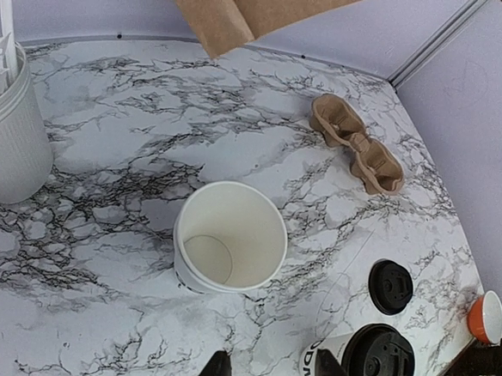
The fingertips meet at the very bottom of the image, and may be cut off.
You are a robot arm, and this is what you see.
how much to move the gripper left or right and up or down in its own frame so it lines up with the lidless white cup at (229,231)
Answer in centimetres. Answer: Left: 4.4 centimetres; down: 5.5 centimetres.
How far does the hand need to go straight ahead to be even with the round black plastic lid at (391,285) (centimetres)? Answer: 26.5 centimetres.
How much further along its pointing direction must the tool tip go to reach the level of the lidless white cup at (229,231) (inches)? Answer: 7.9 inches.
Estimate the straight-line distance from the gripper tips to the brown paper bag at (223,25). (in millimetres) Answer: 322 millimetres.
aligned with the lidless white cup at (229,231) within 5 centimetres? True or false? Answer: False.
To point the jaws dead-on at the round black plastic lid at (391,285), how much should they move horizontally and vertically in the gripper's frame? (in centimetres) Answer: Right: 18.5 centimetres; down: 18.7 centimetres.
